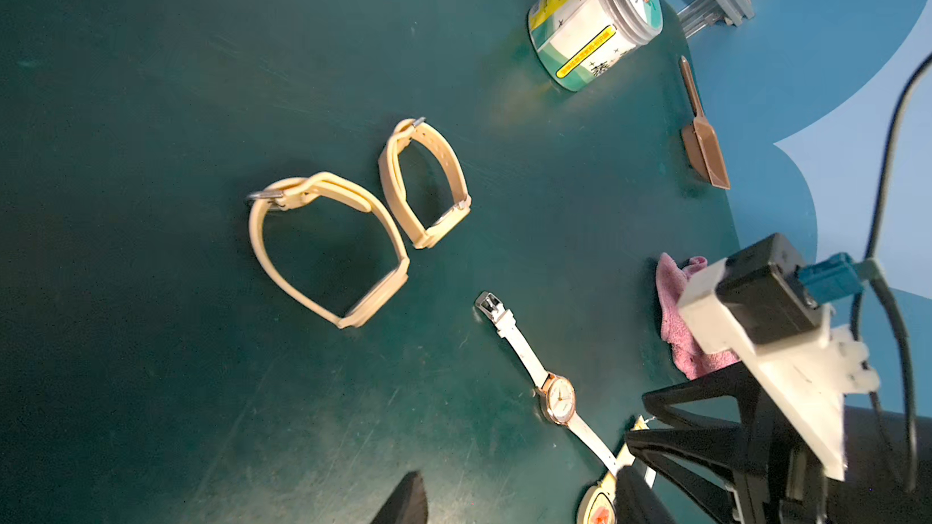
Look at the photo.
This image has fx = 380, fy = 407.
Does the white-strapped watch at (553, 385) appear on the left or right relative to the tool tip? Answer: right
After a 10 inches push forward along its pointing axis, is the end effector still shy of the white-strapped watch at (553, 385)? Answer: no
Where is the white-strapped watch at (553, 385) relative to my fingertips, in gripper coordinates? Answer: right by 0.8 inches, down by 3.9 inches, forward by 5.2 inches
